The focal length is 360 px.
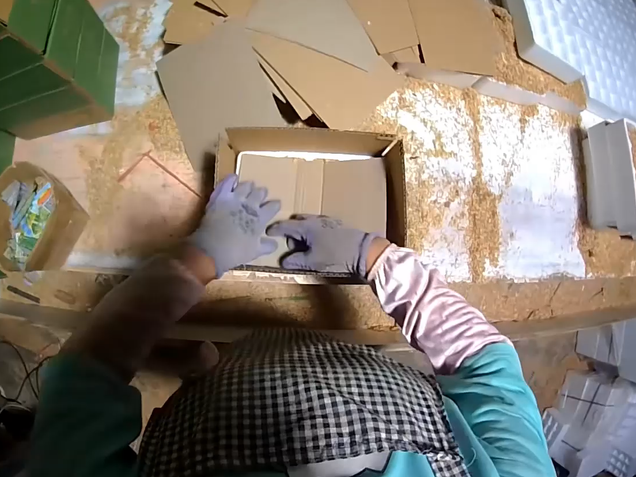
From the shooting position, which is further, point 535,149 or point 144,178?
point 535,149

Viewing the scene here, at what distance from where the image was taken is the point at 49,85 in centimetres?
41.2

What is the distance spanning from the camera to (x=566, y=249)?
0.72 m

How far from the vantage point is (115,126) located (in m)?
0.61

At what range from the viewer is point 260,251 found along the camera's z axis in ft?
1.47

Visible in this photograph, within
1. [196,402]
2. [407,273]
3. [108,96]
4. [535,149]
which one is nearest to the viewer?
[196,402]

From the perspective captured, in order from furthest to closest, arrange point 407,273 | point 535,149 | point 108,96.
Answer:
point 535,149 > point 108,96 > point 407,273

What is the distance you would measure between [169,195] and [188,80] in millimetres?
219

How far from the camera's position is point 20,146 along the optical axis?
1.903ft

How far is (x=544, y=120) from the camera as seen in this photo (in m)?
0.72

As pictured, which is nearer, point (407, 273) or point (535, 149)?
point (407, 273)

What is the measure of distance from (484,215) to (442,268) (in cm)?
14.8

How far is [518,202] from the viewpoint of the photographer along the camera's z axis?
0.70 meters

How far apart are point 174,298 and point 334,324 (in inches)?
18.84

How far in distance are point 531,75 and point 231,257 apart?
76.4 centimetres

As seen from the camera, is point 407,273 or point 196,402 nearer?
point 196,402

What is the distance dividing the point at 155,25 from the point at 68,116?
28.3 cm

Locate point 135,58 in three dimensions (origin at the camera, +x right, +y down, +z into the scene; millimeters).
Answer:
(-382, -396, 618)

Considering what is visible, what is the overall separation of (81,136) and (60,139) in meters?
0.05

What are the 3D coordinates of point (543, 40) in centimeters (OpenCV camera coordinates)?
(52.3, -42.9, 57.6)

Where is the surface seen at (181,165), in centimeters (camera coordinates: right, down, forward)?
(-25.4, -13.8, 61.9)

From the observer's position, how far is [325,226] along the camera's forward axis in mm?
451

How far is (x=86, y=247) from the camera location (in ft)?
1.91
